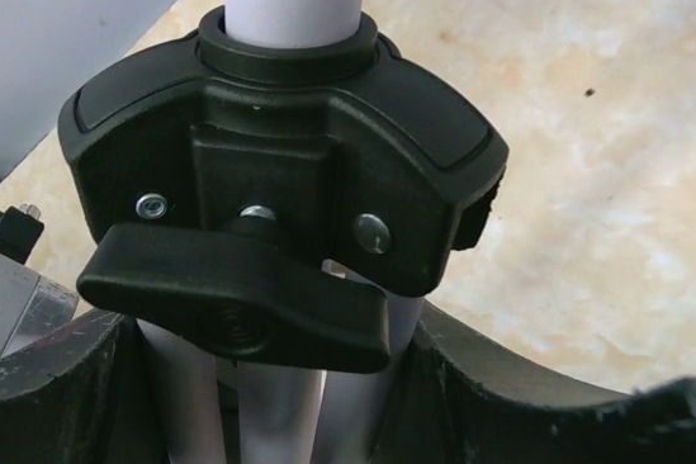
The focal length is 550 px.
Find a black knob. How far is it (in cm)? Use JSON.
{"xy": [238, 297], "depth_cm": 6.9}
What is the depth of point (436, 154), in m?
0.074
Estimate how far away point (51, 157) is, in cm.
52.5
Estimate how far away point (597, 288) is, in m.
0.305
